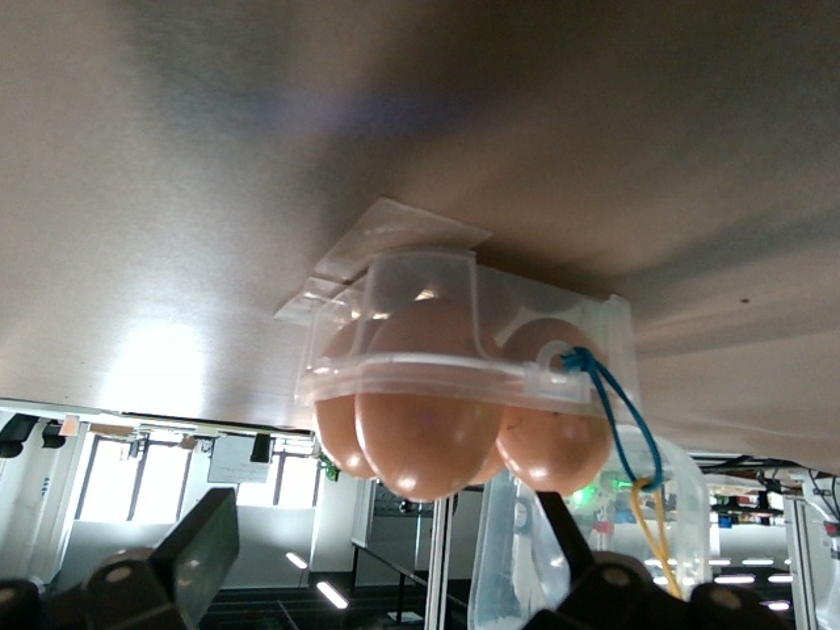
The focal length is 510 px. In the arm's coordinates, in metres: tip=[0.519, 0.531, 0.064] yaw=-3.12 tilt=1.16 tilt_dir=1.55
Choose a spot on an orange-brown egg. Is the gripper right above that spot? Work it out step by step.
Orange-brown egg: at (555, 452)
Where the gripper would land: (410, 300)
Error right in the picture ≈ 0.049 m
Error up in the picture ≈ 0.016 m (measured parallel to the ground, though from here the point appears below the landing spot)
Picture right, in the arm's axes = (cos(yaw), sin(yaw)) = (cos(-3.12), sin(-3.12)) = (-1.000, -0.022)
Picture up, in the arm's axes = (-sin(yaw), cos(yaw)) = (0.022, -1.000)
Move = error right · picture right + error up · picture up = 0.049 · (-1.000, -0.022) + 0.016 · (0.022, -1.000) = (-0.049, -0.017) m
Target = tip + move = (0.519, 0.531) + (-0.049, -0.017) = (0.470, 0.514) m
Distance to move = √((-0.049)² + (-0.017)²) = 0.052 m
Lined up (within 0.02 m)? 0.052 ≥ 0.02, so no
